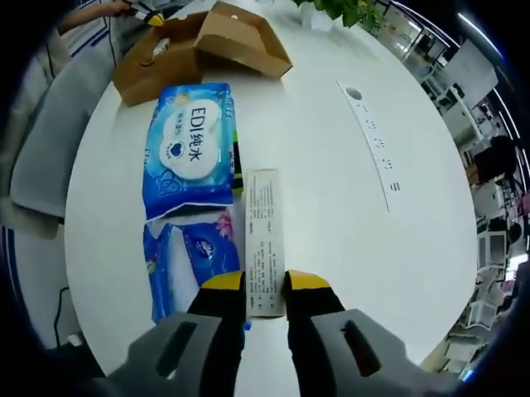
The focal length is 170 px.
- depth of the smaller blue pack
- Roughly 12.4cm.
- How wide is the narrow white carton where the fingers would close on it?
- Roughly 2.7cm.
- Roughly how far is the smaller blue pack at (x=187, y=255) from the narrow white carton at (x=263, y=240) in the actual scene?
- Roughly 6.3cm.
